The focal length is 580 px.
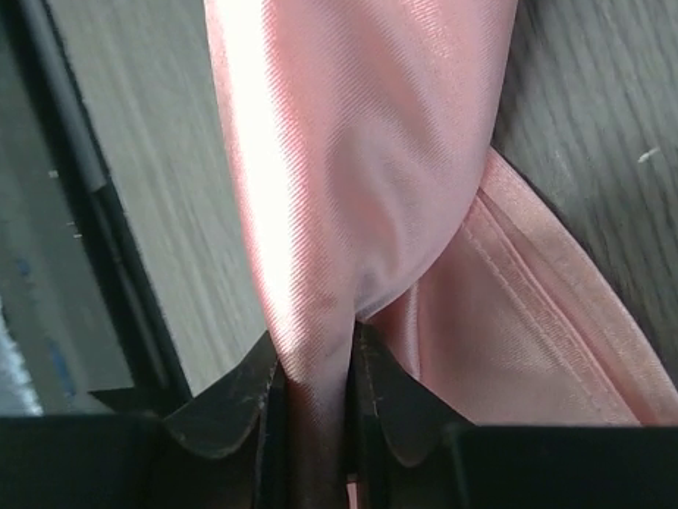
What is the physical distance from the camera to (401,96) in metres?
0.10

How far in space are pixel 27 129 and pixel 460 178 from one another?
0.21 metres

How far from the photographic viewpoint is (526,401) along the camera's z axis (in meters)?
0.13

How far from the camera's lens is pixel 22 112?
0.815 feet

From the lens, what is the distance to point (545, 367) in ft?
0.41

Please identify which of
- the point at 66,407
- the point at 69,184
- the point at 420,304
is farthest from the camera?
the point at 66,407

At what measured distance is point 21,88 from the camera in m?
0.24

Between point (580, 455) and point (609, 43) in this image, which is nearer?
point (580, 455)

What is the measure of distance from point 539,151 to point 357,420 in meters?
0.06

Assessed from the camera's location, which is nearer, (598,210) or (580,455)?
(580,455)

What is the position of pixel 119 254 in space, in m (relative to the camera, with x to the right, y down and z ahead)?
(-0.094, 0.000, 0.245)

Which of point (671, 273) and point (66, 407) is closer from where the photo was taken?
point (671, 273)

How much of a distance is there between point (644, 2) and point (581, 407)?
0.08 meters

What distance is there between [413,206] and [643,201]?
0.139ft

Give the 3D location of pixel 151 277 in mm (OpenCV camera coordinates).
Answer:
(-71, 9, 219)

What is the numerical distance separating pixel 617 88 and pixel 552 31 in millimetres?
16

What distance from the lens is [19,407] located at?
33.3cm

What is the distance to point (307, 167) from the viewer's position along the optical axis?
0.10 metres

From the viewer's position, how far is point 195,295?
20.4cm

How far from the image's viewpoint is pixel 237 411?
8.6 cm

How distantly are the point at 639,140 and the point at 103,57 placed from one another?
17.8 cm

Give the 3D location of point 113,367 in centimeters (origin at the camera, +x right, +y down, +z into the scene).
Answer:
(-10.0, 5.0, 25.2)

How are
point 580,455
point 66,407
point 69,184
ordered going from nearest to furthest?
point 580,455 < point 69,184 < point 66,407
